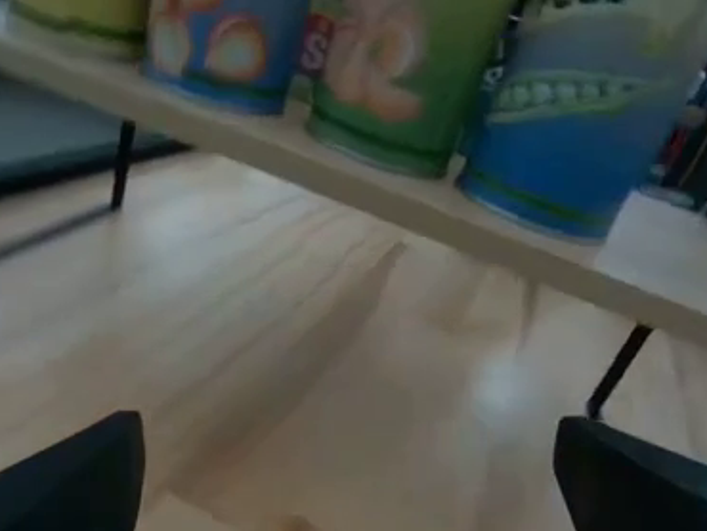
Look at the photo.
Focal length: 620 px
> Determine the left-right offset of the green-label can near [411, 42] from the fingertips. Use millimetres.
27 mm to the right
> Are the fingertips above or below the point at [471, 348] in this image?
below
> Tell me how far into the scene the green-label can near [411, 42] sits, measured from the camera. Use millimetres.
about 225 mm
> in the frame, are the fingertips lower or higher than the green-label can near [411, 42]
lower
